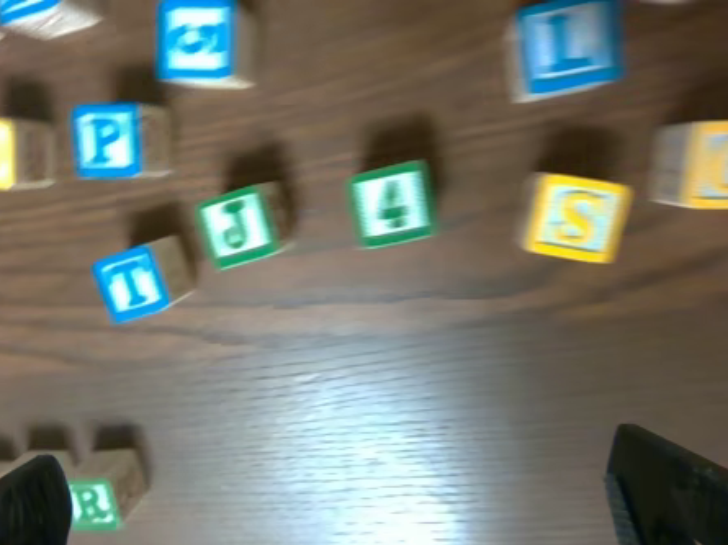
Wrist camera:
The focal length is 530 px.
Query: In a left-right flipped copy of this picture, which side would the yellow cube @ x=723, y=157 be on relative to the yellow block @ x=581, y=205, left or right?
Result: left
Query: From the camera's view, which side of the yellow block @ x=581, y=205 should I push, left or right, to slide it away from the yellow cube @ x=723, y=157?
Result: right
